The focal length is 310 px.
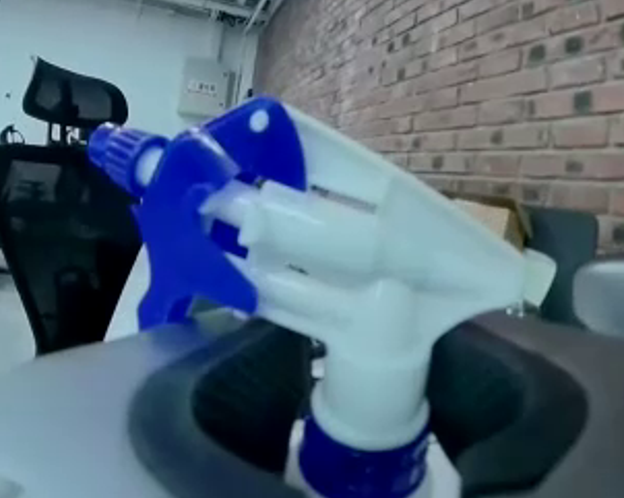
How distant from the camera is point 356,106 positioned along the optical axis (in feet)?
3.396

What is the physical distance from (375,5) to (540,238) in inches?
39.87

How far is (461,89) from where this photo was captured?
61.4cm

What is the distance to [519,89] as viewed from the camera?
1.590ft

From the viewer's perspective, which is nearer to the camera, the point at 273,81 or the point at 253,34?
the point at 273,81

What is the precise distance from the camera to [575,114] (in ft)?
1.309

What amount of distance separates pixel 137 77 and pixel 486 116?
284.0 cm

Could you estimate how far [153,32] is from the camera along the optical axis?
7.201ft

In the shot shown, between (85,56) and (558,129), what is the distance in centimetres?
325.1

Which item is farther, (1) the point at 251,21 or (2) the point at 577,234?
(1) the point at 251,21

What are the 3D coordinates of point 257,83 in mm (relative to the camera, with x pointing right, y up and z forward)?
(-508, 1394, 2421)

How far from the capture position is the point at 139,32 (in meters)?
2.149

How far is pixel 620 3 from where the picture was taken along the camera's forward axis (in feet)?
0.855

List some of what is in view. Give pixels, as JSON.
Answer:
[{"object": "spray bottle", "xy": [348, 294]}]

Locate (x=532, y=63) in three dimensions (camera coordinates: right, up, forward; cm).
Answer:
(43.6, 33.7, 44.5)

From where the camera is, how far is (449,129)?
0.668 meters

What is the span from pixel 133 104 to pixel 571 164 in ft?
9.834
